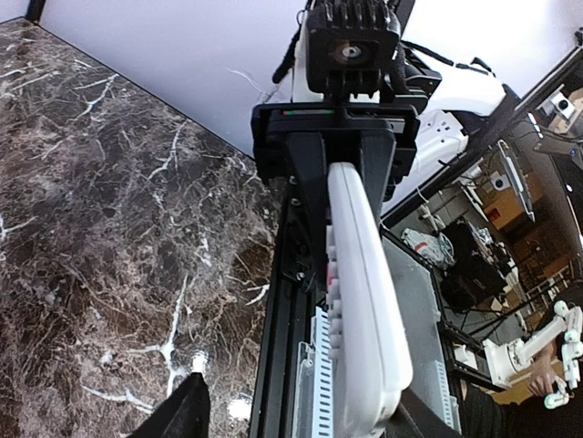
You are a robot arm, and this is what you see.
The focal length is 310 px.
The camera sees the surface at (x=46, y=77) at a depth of 38 cm.
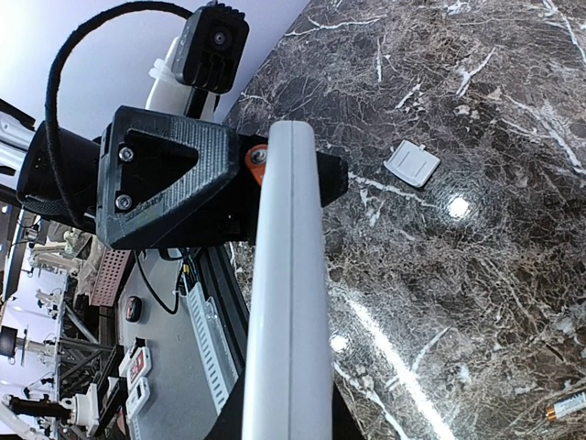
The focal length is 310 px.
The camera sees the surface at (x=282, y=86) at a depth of 52 cm.
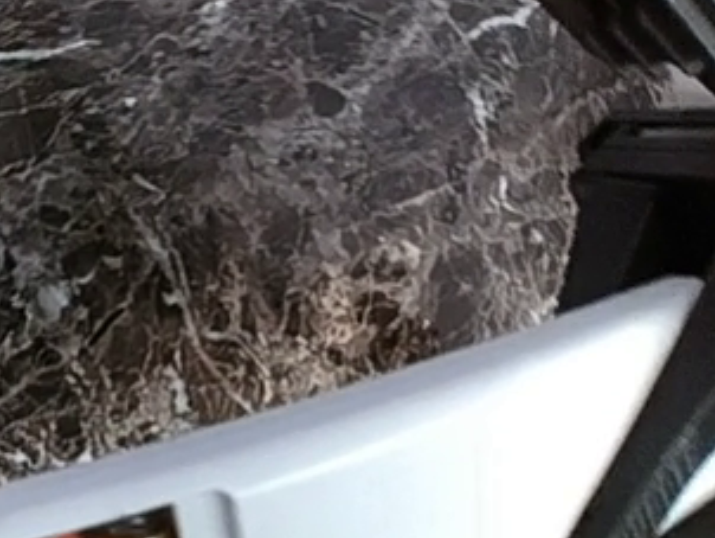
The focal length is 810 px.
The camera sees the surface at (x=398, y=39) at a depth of 34 cm.
